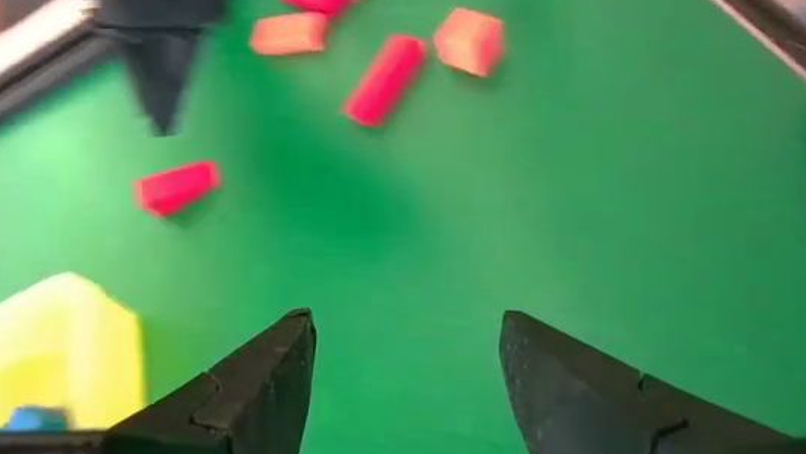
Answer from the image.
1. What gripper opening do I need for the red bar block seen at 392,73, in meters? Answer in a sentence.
To grasp the red bar block seen at 392,73, the gripper must open about 0.03 meters.
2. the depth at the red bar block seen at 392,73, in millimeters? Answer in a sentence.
The red bar block seen at 392,73 sits 379 millimeters from the camera.
